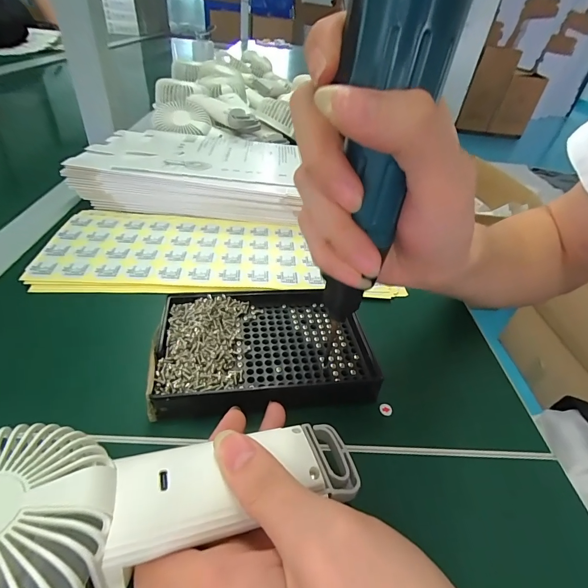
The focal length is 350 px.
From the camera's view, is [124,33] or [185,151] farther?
[124,33]

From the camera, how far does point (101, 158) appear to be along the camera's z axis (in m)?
0.387

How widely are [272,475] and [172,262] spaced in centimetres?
23.3

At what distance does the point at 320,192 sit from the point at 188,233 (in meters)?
0.245

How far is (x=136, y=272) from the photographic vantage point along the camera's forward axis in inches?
11.96

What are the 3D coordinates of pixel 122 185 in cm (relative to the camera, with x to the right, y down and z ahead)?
(-18.2, -11.5, 37.6)

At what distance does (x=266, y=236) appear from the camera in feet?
1.230

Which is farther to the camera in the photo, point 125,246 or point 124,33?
point 124,33

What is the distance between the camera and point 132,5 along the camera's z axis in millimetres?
1631

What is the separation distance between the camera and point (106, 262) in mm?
310

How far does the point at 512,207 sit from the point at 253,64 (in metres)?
1.158

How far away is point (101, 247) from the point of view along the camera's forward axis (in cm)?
32.8

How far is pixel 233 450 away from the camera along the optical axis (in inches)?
5.76

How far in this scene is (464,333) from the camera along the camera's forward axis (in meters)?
0.293

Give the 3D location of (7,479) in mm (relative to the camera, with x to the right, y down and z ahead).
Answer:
(-103, 67, 127)

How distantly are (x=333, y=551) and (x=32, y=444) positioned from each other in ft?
0.406

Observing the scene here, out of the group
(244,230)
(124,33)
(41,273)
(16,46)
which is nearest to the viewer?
(41,273)

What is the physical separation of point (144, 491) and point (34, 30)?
1618mm

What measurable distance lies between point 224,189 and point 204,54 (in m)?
0.925

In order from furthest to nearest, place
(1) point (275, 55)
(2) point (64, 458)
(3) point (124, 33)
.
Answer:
(1) point (275, 55)
(3) point (124, 33)
(2) point (64, 458)

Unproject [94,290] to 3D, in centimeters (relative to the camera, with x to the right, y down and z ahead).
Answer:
(-16.3, -0.3, 28.7)

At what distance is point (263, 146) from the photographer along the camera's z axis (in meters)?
0.474

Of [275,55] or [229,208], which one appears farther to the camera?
[275,55]
